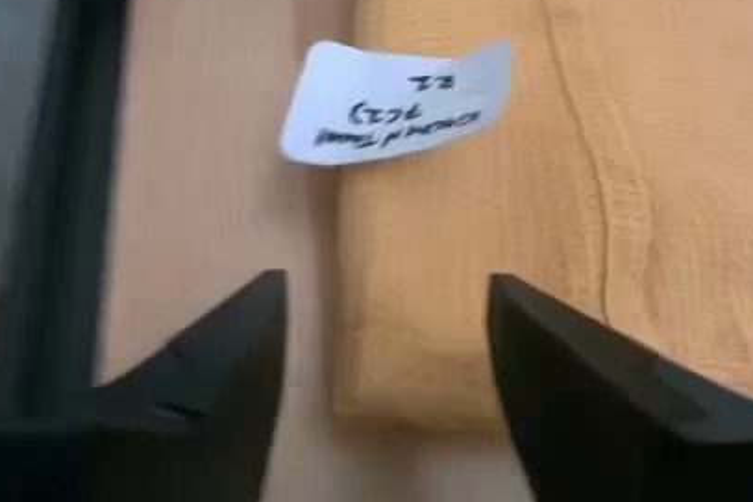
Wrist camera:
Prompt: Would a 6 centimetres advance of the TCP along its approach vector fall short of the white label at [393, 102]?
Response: no

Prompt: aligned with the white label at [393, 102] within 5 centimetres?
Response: yes

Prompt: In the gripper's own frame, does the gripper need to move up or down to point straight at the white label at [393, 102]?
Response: up

